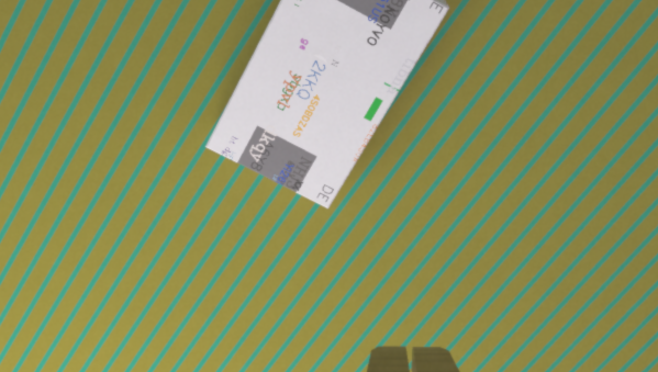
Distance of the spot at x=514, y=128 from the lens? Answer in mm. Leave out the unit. 404
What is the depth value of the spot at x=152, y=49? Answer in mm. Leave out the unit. 394
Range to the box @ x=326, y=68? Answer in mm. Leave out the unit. 362
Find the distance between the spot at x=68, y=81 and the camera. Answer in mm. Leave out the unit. 402
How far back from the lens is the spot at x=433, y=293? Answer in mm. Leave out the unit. 447
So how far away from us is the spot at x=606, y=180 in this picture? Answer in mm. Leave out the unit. 414
